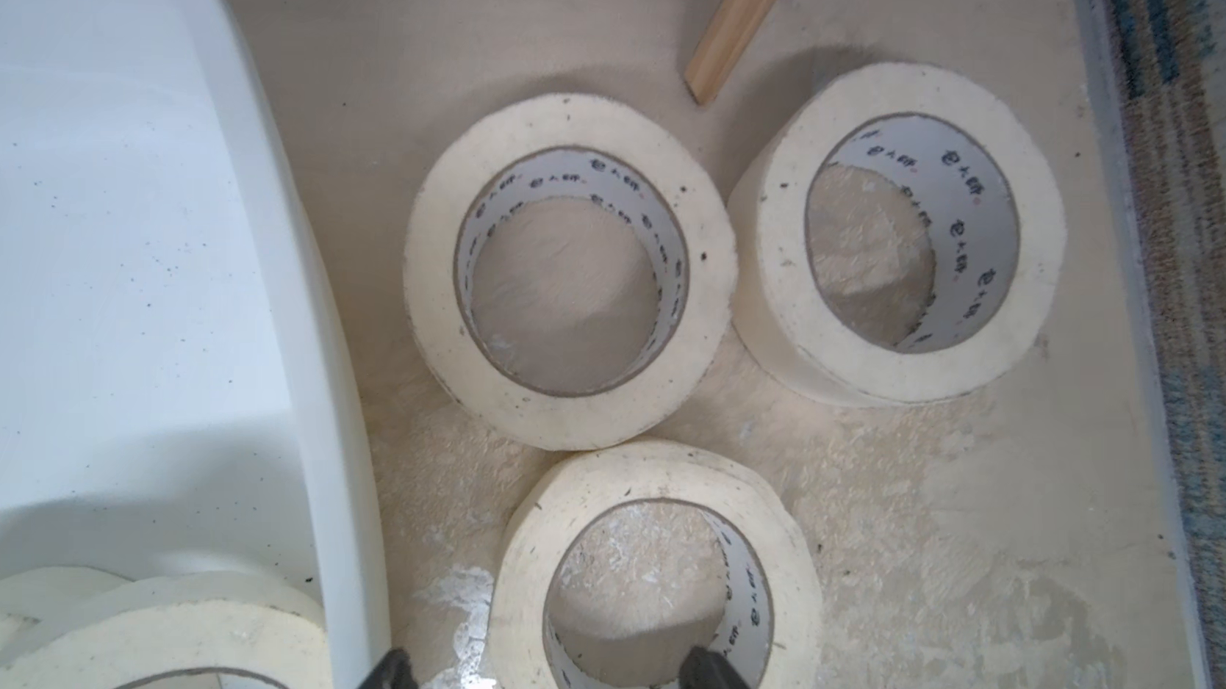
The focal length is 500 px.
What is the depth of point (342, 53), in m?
0.204
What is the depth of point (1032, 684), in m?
0.215
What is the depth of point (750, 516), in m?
0.173
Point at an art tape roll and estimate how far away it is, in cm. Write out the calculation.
Position in the image: (560, 145)
Edges: (476, 415), (658, 127)
Span in pixels = √((658 − 476)² + (415 − 127)²) = 341 px
Real span ≈ 11.3 cm
Depth = focal length × real span ÷ span in pixels = 500 × 11.3 ÷ 341 = 16.6 cm
